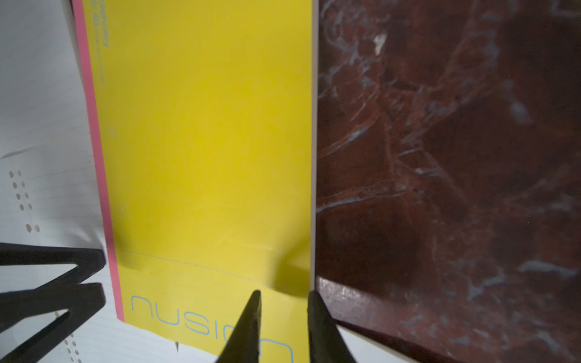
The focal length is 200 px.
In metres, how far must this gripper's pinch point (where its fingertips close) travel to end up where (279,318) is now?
0.02

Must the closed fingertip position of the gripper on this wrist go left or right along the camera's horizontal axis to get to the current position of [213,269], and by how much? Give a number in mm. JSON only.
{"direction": "left", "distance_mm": 41}

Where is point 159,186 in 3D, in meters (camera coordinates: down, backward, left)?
(0.002, -0.120, 0.073)

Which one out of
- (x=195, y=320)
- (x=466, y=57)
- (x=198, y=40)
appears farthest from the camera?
(x=195, y=320)

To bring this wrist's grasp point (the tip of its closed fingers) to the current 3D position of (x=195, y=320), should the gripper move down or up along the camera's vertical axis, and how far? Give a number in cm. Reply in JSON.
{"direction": "down", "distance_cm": 3.0}

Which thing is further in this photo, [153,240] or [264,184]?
[153,240]

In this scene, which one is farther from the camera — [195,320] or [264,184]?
[195,320]

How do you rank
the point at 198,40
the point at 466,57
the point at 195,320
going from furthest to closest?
the point at 195,320 > the point at 198,40 > the point at 466,57

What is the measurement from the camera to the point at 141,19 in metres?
0.11

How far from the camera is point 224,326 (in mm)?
122

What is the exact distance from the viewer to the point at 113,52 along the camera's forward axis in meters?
0.12

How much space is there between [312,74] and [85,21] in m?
0.14

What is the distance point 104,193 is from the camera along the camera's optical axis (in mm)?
138

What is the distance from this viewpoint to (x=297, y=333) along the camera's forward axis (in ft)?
0.35

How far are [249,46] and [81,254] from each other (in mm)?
181

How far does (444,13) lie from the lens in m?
0.07

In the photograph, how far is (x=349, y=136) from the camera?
0.09 metres

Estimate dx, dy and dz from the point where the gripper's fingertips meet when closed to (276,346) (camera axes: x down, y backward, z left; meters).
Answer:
(0.033, -0.017, 0.005)

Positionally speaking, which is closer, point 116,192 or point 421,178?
point 421,178

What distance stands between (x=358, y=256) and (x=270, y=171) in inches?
2.24

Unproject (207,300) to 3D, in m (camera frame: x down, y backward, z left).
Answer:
(0.066, -0.122, 0.046)

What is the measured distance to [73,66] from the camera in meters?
0.14

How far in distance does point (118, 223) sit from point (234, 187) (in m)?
0.10

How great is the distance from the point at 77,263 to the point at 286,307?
0.521 feet

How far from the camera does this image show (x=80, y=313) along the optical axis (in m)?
0.12

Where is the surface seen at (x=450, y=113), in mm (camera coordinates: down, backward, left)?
(-24, -76, -62)

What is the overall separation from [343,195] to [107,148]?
0.15 meters
